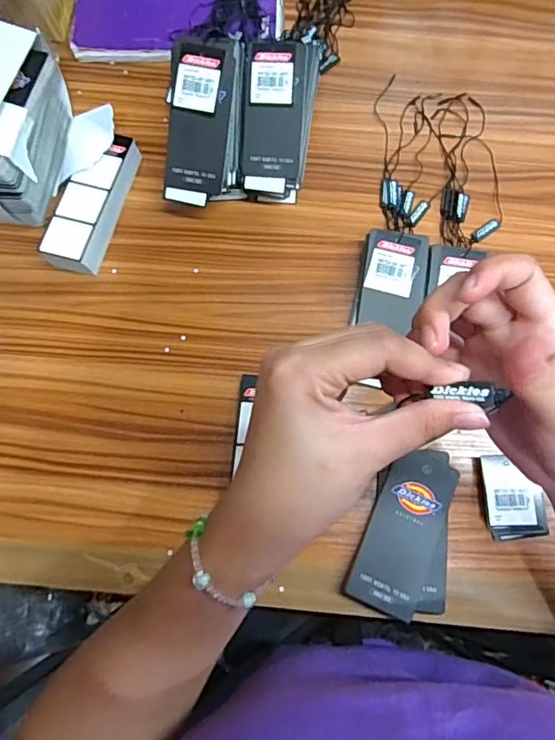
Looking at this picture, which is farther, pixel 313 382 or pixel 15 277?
pixel 15 277

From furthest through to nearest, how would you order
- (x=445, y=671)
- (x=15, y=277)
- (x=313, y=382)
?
(x=15, y=277), (x=445, y=671), (x=313, y=382)

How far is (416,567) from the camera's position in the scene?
1.252 ft

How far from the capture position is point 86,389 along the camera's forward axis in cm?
43.6

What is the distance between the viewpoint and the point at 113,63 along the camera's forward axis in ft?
1.639

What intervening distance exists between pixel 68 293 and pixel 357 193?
0.265 meters

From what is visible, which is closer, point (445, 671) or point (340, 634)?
point (445, 671)

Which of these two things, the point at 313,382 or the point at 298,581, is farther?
the point at 298,581

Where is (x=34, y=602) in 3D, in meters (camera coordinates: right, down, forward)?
(-0.250, 0.237, 0.601)

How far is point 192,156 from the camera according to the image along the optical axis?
424mm

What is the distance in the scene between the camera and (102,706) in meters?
0.282

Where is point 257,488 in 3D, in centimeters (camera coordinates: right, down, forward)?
(-0.7, 4.7, 22.2)

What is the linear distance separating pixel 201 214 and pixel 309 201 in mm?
98

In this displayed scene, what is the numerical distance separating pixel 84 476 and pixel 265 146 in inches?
11.81

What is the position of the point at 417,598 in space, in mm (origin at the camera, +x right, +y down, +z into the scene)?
(99, 157, 378)

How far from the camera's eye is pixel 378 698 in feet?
0.938

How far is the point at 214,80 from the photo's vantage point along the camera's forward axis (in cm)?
40.1

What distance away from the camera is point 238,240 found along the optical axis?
0.456m

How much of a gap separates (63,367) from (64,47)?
1.056 feet

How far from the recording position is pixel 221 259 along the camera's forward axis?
454 millimetres

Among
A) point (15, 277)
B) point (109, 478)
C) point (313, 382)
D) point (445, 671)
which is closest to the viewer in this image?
point (313, 382)

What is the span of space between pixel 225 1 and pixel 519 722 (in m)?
0.605

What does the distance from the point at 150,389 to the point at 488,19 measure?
49.7 centimetres
